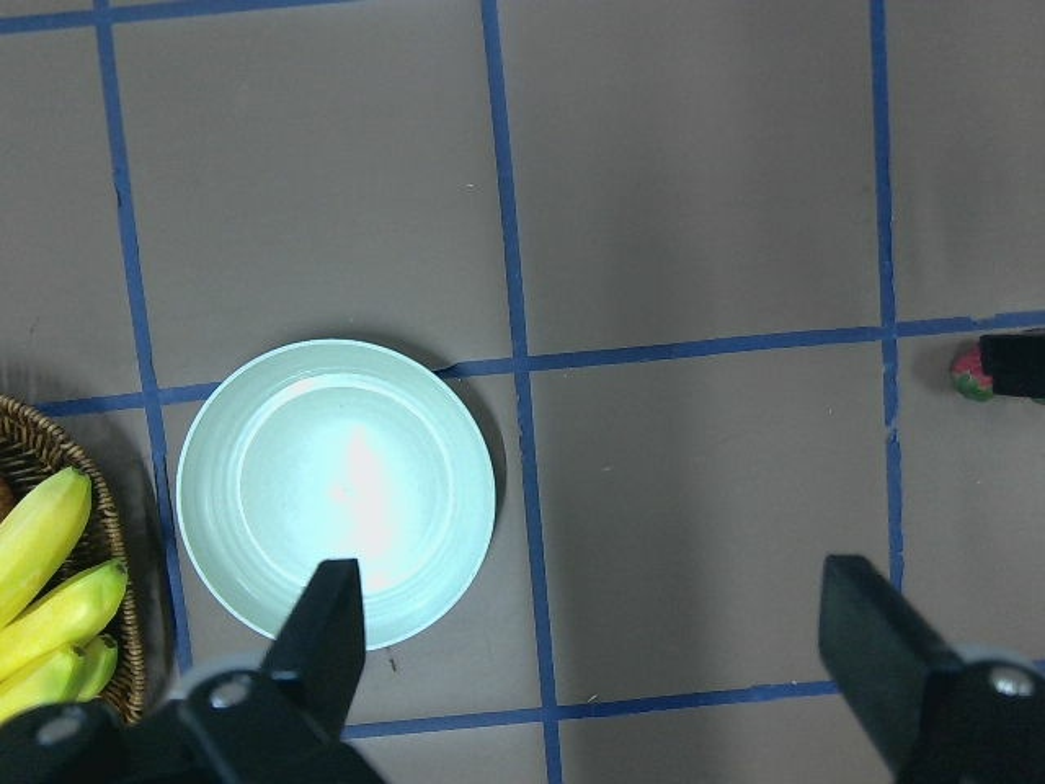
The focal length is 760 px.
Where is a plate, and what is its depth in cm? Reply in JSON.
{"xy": [332, 449], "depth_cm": 48.9}
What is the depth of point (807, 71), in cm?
47.6
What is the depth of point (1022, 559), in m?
0.511
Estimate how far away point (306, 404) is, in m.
0.486
